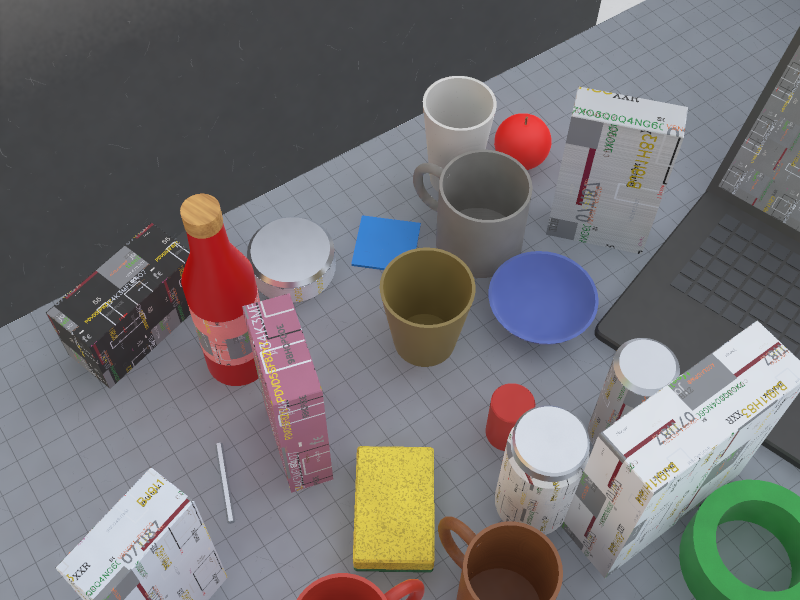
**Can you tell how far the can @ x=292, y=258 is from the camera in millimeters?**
989

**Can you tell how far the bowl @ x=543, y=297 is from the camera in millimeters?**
1004

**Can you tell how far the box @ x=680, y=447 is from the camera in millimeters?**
717

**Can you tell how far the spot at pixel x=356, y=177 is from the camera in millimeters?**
1087

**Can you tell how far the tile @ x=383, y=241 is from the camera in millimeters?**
1039

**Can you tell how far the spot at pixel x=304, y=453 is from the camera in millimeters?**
840

